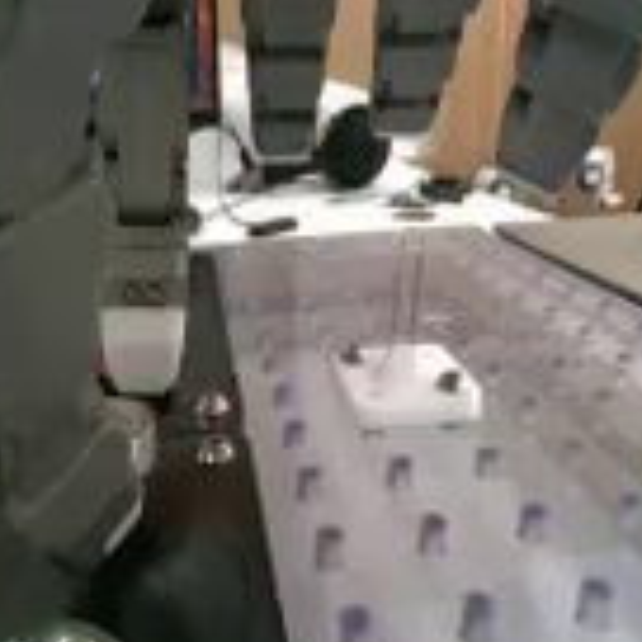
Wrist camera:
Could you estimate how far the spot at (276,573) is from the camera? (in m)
0.125
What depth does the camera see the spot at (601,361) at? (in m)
0.238
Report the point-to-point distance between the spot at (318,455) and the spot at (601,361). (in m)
0.116
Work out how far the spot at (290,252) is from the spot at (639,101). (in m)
2.825
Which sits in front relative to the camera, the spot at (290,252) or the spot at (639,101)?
spot at (290,252)
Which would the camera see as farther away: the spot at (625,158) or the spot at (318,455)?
spot at (625,158)
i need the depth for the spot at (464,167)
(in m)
2.615
